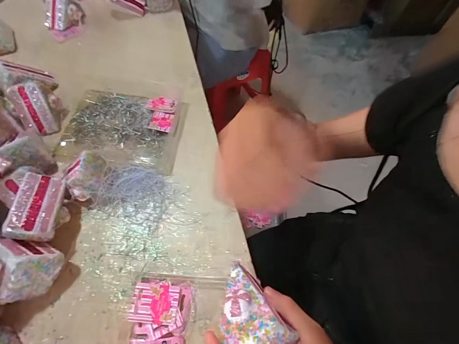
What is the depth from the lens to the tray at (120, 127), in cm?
46.1
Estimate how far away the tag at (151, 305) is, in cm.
32.0
